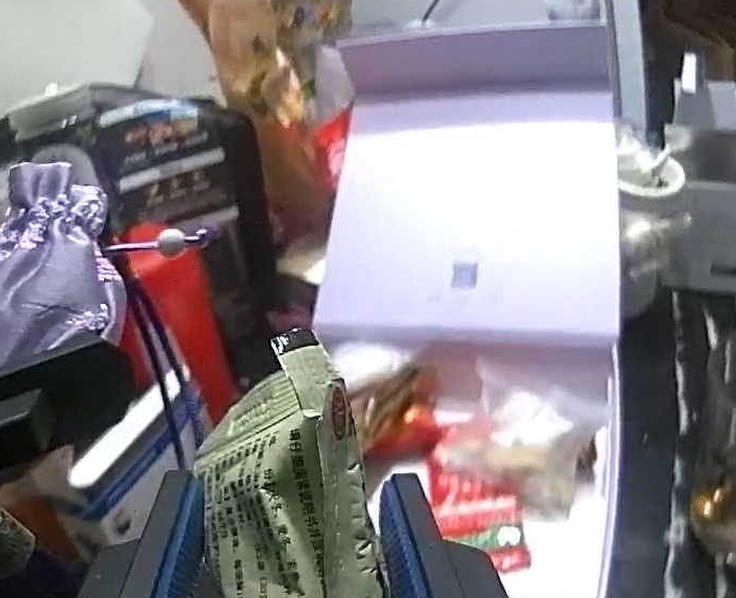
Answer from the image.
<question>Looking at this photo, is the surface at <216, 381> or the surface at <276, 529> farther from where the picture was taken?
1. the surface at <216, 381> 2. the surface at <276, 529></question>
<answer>1</answer>
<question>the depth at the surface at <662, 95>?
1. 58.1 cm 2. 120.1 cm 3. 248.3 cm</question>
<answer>2</answer>
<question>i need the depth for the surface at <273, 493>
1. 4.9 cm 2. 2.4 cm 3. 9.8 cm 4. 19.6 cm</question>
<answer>3</answer>
